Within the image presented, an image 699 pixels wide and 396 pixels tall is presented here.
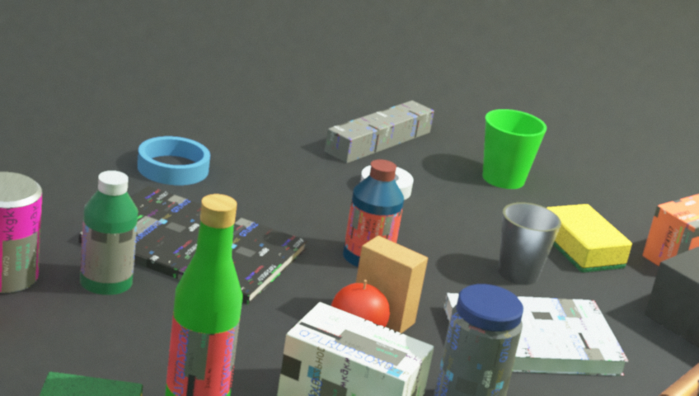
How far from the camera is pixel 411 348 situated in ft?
4.058

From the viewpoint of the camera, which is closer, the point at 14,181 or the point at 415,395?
the point at 415,395

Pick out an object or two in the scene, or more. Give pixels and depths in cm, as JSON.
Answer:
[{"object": "sponge", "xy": [589, 240], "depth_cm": 158.4}]

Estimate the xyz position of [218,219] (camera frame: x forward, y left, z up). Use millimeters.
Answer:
(1110, 113, -19)

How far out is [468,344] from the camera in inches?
48.37

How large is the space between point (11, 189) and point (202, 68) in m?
0.685

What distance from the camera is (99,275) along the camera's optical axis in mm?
1376

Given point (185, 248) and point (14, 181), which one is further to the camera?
point (185, 248)

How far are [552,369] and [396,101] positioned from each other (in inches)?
27.68

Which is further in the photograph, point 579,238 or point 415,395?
point 579,238

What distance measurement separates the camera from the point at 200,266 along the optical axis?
1.132 meters

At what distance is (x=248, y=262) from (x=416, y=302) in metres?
0.200

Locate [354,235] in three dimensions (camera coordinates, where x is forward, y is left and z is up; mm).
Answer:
(1506, -5, -44)

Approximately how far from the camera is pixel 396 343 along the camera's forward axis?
4.071 feet

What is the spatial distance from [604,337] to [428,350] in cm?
27.4

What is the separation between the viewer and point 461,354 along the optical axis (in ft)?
4.060

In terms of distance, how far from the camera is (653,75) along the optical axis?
2253 millimetres

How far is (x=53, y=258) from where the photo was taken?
1.436 m
